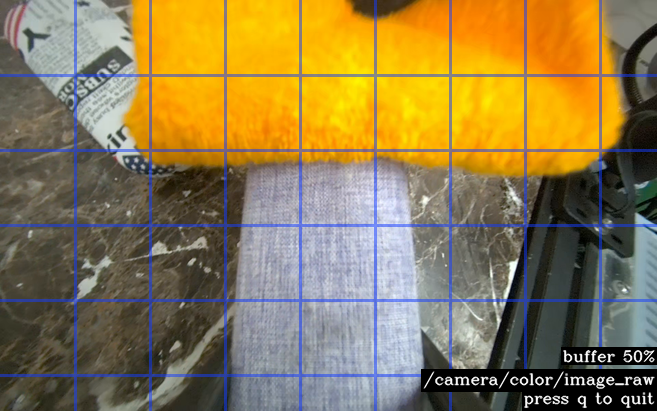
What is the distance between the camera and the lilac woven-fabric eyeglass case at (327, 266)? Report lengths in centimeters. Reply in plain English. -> It's about 6.9 cm away.
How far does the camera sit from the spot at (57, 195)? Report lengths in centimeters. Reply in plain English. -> It's 13.8 cm away.
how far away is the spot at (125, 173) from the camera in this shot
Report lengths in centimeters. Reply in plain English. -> I'd estimate 15.0 cm.
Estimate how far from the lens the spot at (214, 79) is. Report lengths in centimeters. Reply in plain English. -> Somewhere near 6.0 cm.
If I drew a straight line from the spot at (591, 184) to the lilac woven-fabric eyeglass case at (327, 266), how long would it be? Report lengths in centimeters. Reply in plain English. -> ~30.1 cm
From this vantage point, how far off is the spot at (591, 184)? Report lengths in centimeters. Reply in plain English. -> 22.2 cm, roughly.
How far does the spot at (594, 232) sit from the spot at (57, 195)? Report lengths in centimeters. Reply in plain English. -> The distance is about 40.2 cm.
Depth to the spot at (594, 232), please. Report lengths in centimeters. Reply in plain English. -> That's 20.1 cm.
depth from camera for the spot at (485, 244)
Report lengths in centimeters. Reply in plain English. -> I'd say 18.7 cm.
